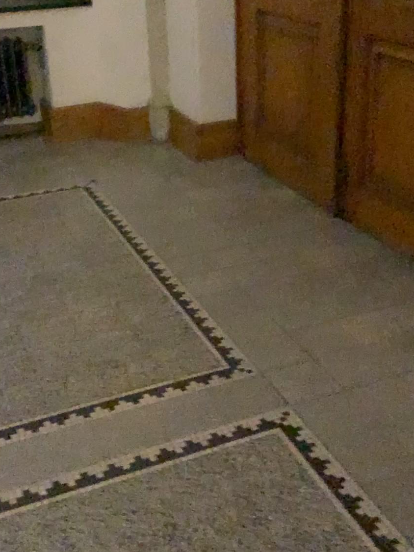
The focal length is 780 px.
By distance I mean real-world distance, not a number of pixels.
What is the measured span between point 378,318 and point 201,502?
1.14m

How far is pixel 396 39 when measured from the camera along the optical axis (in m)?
3.18

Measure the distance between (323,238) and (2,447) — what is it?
1862 millimetres

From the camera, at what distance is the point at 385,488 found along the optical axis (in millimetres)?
2136

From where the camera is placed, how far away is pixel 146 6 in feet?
15.7

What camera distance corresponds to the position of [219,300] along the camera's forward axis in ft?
10.2

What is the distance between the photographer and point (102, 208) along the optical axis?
4045 mm

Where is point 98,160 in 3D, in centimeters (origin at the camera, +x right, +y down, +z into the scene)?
(-67, -71, 478)

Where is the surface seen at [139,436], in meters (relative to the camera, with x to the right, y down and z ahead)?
(-0.20, 0.48, 2.38)

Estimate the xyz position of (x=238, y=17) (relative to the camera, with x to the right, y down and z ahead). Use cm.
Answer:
(18, -148, 442)

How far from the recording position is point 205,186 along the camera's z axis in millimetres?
4341

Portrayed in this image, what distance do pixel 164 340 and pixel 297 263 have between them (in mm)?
811

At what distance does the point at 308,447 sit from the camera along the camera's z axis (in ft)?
7.54

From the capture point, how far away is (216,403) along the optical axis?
2.52 metres

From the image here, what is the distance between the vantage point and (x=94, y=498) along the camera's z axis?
213 cm
